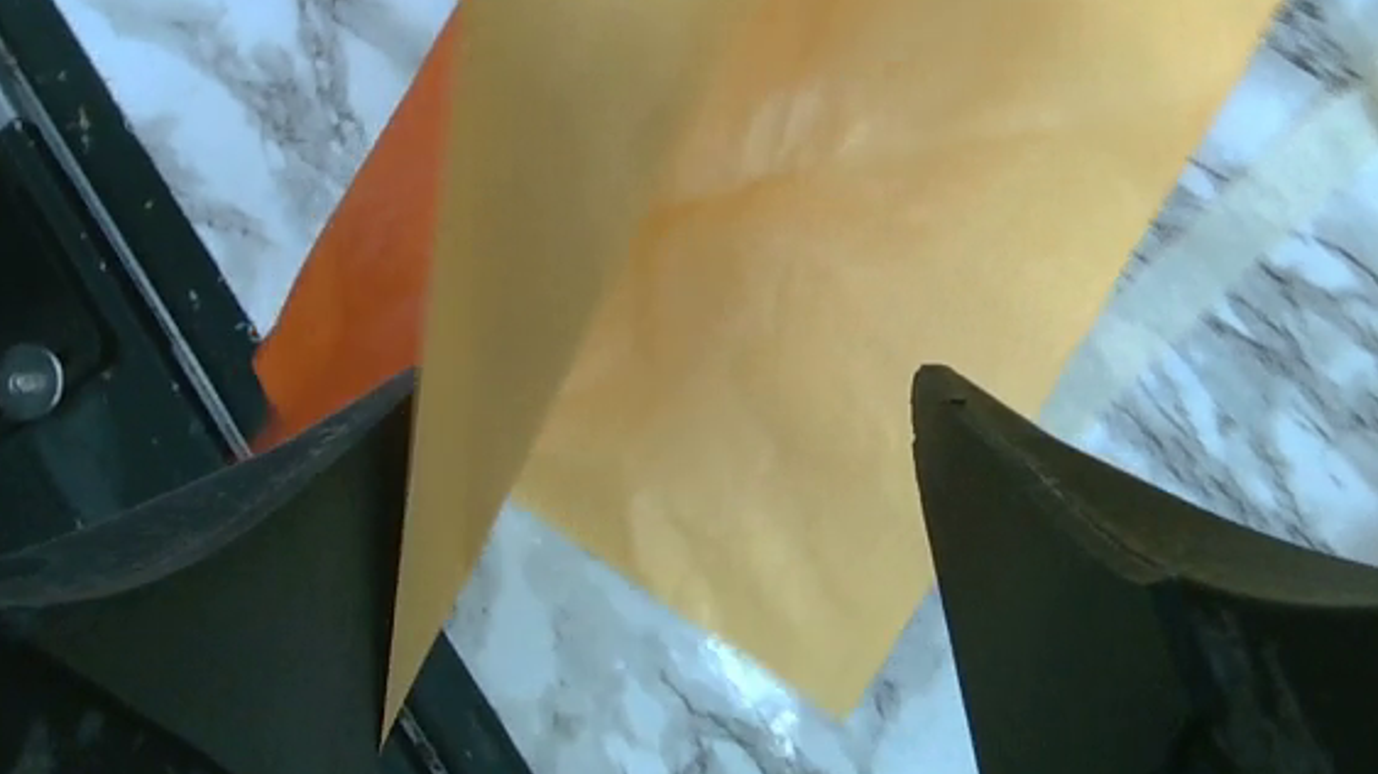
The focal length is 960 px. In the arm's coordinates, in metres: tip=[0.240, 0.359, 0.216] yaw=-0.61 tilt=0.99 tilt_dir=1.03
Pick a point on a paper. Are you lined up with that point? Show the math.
Paper: at (813, 96)
Where the gripper would land if lowered straight down: (760, 378)
Gap right in the picture ~ 0.022 m
Gap up in the picture ~ 0.107 m
Picture right, in the arm's axes = (cos(yaw), sin(yaw)) = (cos(-0.61), sin(-0.61)) = (0.820, -0.573)
Picture up, in the arm's axes = (-sin(yaw), cos(yaw)) = (0.573, 0.820)
Move = gap right * picture right + gap up * picture up = 0.022 * (0.820, -0.573) + 0.107 * (0.573, 0.820) = (0.079, 0.075) m
Target = tip + move = (0.240, 0.359) + (0.079, 0.075) = (0.319, 0.434) m
Length of the move = sqrt(0.079**2 + 0.075**2) = 0.109 m
Lined up (within 0.02 m)? 0.109 >= 0.02, so no
